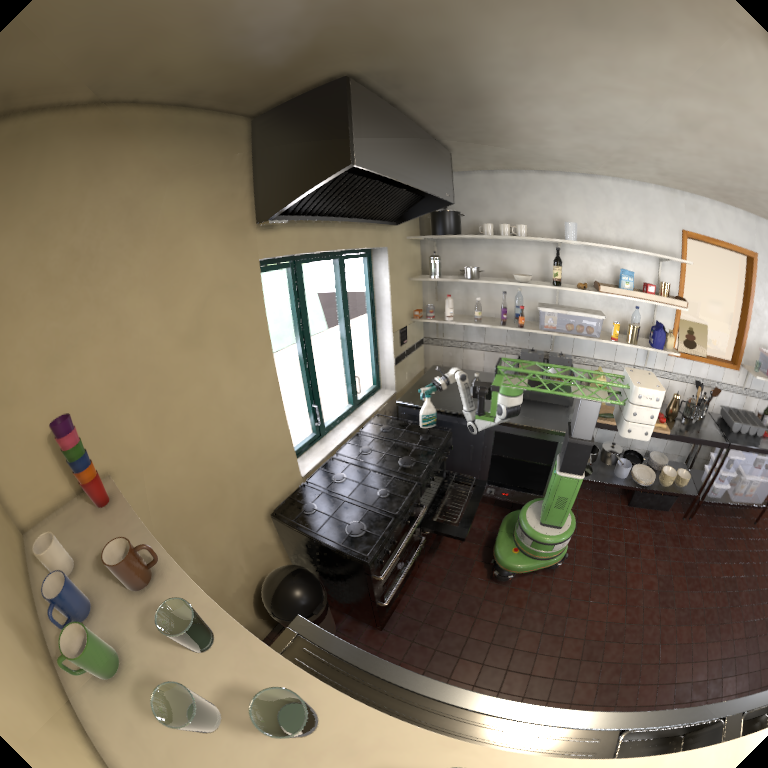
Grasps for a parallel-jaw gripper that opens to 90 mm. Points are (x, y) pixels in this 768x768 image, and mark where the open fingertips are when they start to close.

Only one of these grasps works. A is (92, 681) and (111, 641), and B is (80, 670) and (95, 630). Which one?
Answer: B

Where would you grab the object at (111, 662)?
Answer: [[75, 667], [93, 629]]

